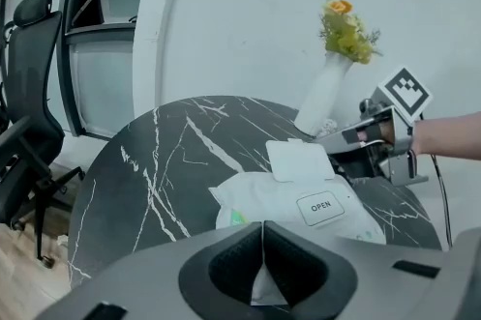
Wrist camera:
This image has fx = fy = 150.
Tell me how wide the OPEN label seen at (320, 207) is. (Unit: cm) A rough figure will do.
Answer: I'd put it at 3 cm.
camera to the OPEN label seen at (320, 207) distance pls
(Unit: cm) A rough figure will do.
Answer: I'd estimate 13 cm.
